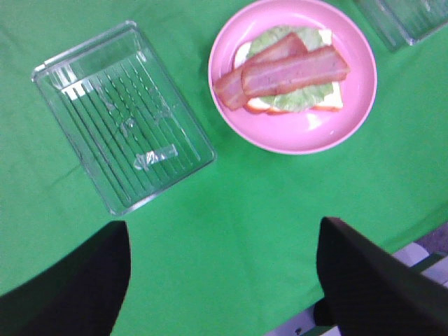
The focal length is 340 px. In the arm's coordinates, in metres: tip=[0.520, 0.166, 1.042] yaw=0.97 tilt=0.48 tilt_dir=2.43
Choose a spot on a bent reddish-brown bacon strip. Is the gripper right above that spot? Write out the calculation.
Bent reddish-brown bacon strip: pixel (323, 66)
Spot straight below the gripper: (202, 206)
Error right in the picture ≈ 0.145 m
Error up in the picture ≈ 0.176 m
Picture right, in the arm's axes = (cos(yaw), sin(yaw)) = (cos(0.97), sin(0.97)) = (0.565, 0.825)
Picture up, in the arm's axes = (-sin(yaw), cos(yaw)) = (-0.825, 0.565)
Move = error right × picture right + error up × picture up = 0.145 × (0.565, 0.825) + 0.176 × (-0.825, 0.565) = (-0.063, 0.219) m
Goal = tip + move = (0.520, 0.166) + (-0.063, 0.219) = (0.457, 0.385) m
Distance to move = √((-0.063)² + 0.219²) = 0.228 m
Lined up (within 0.02 m)? 0.228 ≥ 0.02, so no
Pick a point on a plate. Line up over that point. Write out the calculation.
Plate: pixel (310, 131)
Spot straight below the gripper: (202, 206)
Error right in the picture ≈ 0.137 m
Error up in the picture ≈ 0.097 m
Picture right, in the arm's axes = (cos(yaw), sin(yaw)) = (cos(0.97), sin(0.97)) = (0.565, 0.825)
Picture up, in the arm's axes = (-sin(yaw), cos(yaw)) = (-0.825, 0.565)
Move = error right × picture right + error up × picture up = 0.137 × (0.565, 0.825) + 0.097 × (-0.825, 0.565) = (-0.003, 0.168) m
Goal = tip + move = (0.520, 0.166) + (-0.003, 0.168) = (0.517, 0.334) m
Distance to move = √((-0.003)² + 0.168²) = 0.168 m
Already lined up (within 0.02 m)? 0.168 ≥ 0.02, so no
